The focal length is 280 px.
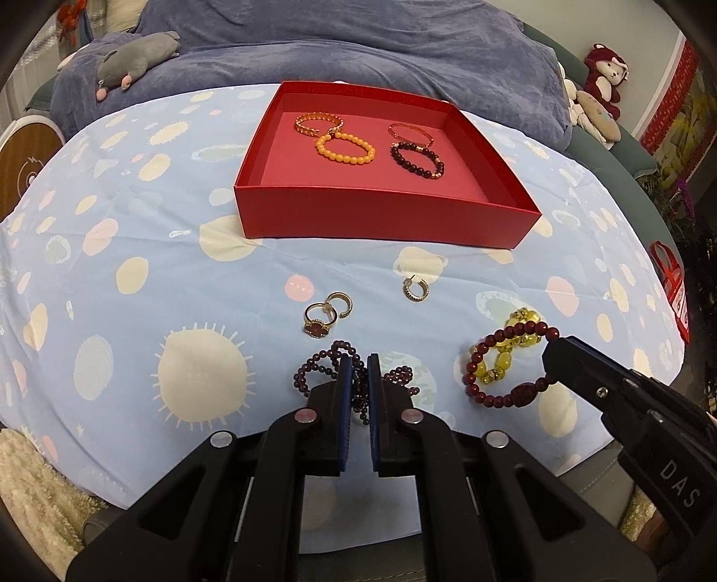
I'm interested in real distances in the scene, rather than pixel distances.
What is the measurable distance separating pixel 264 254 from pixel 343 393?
129 mm

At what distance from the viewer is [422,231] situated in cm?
20.3

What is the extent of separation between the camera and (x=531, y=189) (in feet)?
1.025

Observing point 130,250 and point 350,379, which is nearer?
point 350,379

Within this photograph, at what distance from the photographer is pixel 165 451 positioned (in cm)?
10.9

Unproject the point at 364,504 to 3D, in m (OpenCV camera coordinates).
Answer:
(0.003, 0.115, 0.116)

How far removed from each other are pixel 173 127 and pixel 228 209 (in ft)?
0.763

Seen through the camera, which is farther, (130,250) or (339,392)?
(130,250)

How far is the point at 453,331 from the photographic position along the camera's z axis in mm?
181

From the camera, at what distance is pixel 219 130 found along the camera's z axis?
27.0 cm

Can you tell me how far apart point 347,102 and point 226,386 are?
13.95 inches

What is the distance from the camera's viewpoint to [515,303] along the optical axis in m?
0.202

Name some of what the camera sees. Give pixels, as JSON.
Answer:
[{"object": "casing", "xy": [679, 481]}]

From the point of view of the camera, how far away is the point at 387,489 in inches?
4.81

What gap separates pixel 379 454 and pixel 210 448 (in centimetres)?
4.8

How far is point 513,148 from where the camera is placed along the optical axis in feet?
1.254

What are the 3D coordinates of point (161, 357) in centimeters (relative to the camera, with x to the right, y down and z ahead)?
(-12.3, 4.2, 13.7)

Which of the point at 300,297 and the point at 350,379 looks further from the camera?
the point at 300,297
